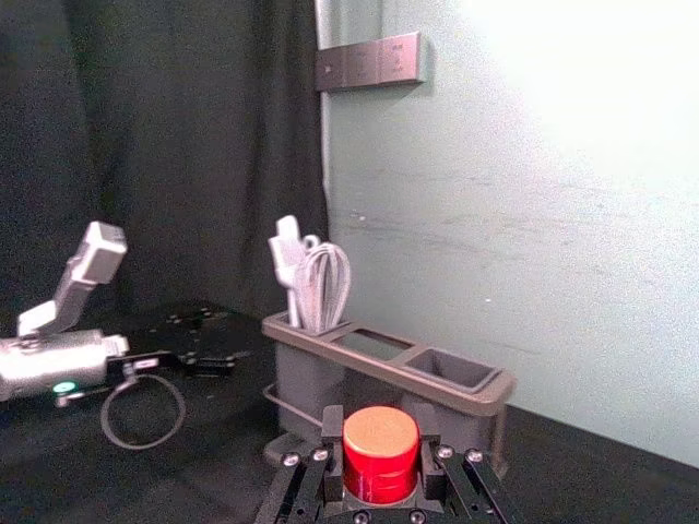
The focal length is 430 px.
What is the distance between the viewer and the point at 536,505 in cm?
41.0

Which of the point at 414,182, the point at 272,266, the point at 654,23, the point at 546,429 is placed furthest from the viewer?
the point at 272,266

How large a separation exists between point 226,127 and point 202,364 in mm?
601

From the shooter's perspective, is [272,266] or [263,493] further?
[272,266]

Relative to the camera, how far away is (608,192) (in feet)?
2.304

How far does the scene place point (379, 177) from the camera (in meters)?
0.957

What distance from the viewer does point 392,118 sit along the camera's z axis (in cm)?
91.0

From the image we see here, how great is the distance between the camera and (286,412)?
43.5 centimetres

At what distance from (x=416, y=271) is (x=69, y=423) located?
67.5 cm

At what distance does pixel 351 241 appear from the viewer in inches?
40.86

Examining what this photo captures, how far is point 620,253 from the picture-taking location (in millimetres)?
710

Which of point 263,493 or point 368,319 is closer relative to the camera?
point 263,493

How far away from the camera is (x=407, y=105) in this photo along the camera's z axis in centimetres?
88.2

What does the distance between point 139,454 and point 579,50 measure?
2.777ft

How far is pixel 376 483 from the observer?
138mm

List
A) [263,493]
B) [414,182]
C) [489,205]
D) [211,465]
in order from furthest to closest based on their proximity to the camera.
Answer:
1. [414,182]
2. [489,205]
3. [211,465]
4. [263,493]

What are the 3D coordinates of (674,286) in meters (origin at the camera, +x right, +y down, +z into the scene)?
(0.517, 0.037, 0.675)

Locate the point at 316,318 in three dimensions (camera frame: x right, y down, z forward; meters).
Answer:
(-0.031, 0.053, 0.415)

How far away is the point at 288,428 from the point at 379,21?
816 mm

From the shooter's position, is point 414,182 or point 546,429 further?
point 414,182

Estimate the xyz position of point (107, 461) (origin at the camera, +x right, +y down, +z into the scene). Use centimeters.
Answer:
(-25.8, 21.3, 45.7)

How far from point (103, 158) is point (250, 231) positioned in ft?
1.072

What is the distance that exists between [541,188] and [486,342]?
325mm
